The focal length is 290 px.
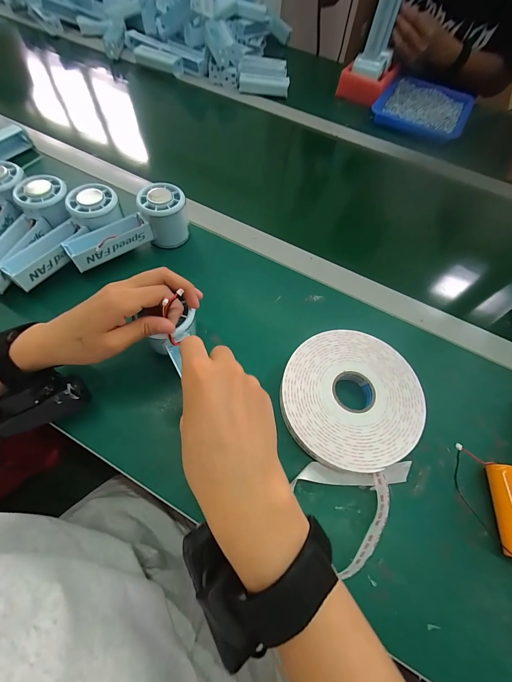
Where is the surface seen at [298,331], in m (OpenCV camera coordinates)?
(0.054, -0.013, 0.372)

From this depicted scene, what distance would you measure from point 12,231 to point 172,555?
0.426m

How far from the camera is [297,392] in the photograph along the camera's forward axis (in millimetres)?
288

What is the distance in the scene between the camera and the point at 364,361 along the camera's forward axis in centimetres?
30.8

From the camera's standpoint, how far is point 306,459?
27.7cm

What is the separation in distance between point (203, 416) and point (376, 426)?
0.604 ft

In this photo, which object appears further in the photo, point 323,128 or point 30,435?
point 30,435

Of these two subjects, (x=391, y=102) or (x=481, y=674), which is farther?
(x=391, y=102)

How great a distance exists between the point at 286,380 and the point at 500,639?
25.6 centimetres

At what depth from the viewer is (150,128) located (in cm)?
93.7

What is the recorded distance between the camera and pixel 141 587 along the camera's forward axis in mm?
240

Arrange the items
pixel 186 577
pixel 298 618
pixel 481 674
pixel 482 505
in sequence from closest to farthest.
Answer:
pixel 298 618 < pixel 481 674 < pixel 482 505 < pixel 186 577

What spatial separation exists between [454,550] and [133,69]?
1007 mm

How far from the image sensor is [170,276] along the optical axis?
253 millimetres

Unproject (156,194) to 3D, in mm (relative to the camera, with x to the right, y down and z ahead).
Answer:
(-121, -179, 355)

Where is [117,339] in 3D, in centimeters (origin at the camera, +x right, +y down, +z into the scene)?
(-11.3, -0.1, 23.7)

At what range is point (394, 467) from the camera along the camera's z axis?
0.272 meters

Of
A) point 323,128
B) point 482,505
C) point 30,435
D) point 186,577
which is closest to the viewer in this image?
point 482,505

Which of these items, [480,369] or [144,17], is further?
[144,17]

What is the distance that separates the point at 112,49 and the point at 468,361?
907 mm

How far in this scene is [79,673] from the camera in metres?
0.146

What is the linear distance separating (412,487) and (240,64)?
801 millimetres

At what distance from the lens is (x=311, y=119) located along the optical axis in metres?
0.568
